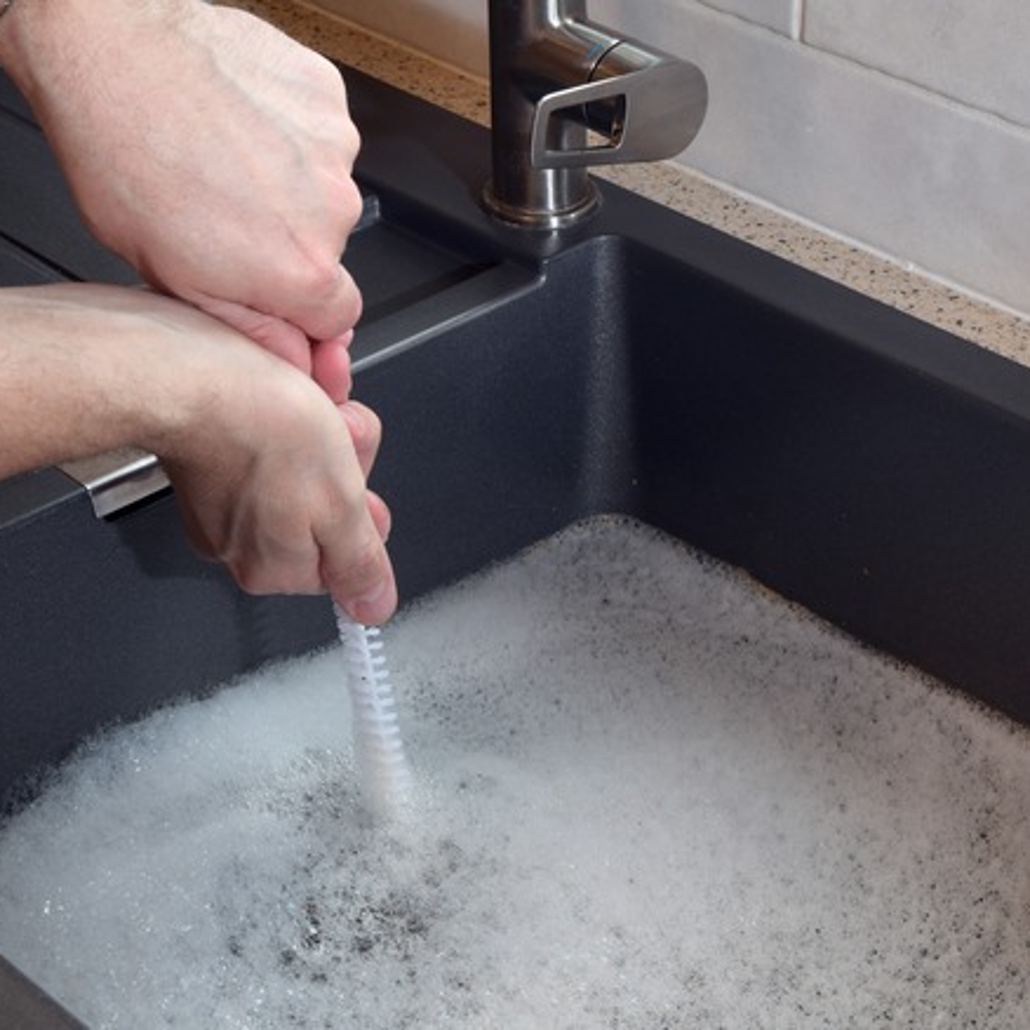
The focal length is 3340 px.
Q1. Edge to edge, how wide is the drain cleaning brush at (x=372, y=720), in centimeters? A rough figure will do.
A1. The drain cleaning brush at (x=372, y=720): about 2 cm.

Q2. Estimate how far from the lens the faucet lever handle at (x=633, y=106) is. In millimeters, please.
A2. The depth is 1545 mm.

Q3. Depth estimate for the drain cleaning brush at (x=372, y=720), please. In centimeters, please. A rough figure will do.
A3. Looks like 148 cm.

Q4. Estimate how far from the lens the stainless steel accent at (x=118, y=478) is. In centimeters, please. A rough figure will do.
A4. Around 146 cm.

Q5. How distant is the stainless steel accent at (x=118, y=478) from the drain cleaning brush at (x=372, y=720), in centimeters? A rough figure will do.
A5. About 15 cm, straight-line.

